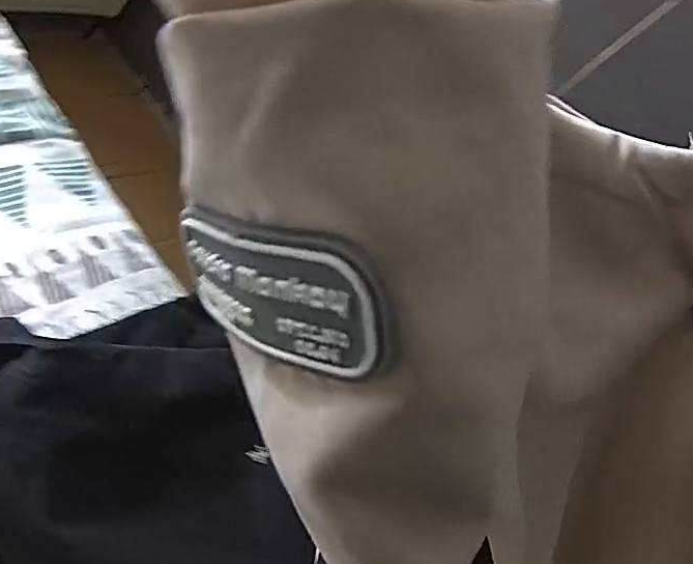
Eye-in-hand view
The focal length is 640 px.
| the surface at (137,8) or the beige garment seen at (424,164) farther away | The surface at (137,8). |
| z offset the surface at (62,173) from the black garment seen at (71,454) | 19.2 centimetres. |
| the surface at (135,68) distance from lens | 140.7 centimetres. |
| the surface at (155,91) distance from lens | 139.0 centimetres. |
